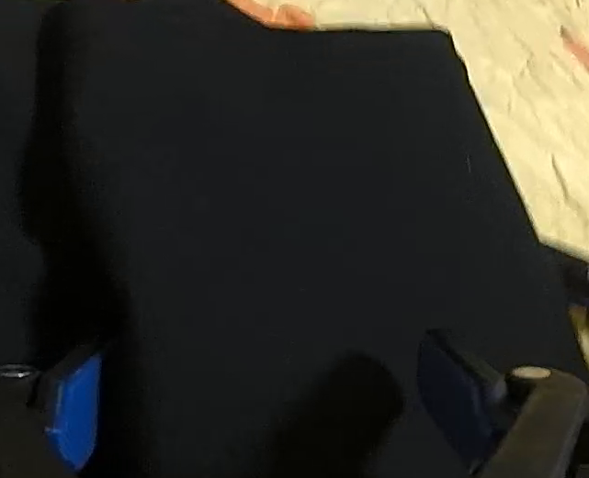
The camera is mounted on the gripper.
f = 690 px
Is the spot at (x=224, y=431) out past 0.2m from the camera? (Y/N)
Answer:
N
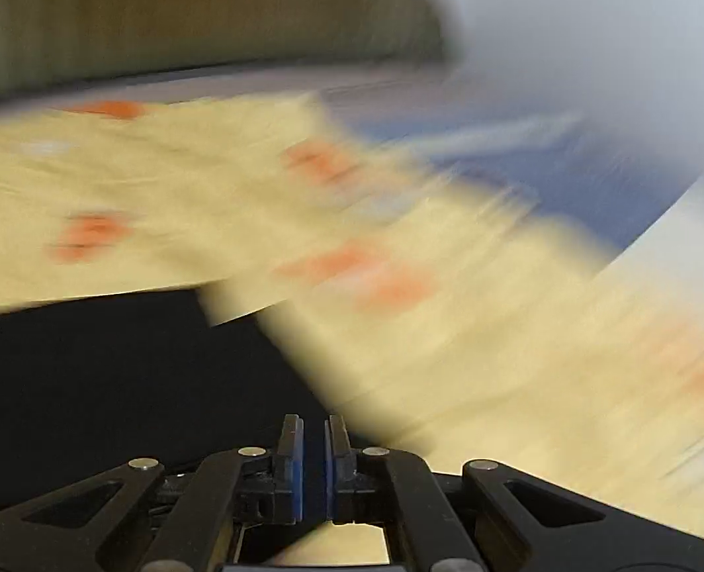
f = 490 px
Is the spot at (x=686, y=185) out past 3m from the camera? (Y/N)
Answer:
N
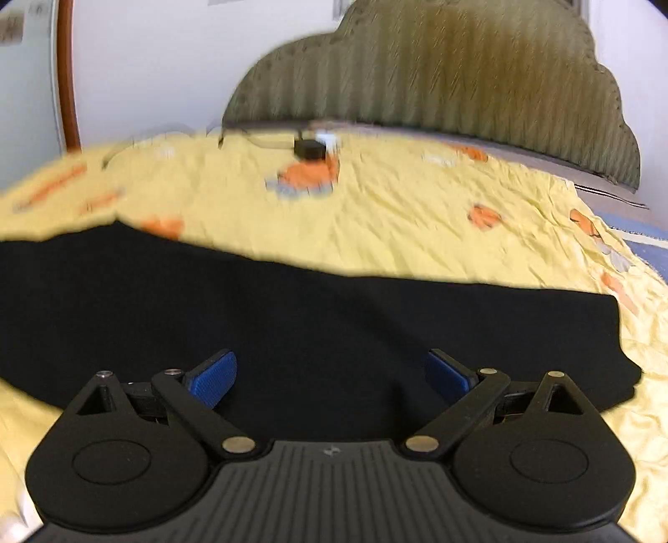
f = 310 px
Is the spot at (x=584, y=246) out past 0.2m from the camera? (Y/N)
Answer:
Y
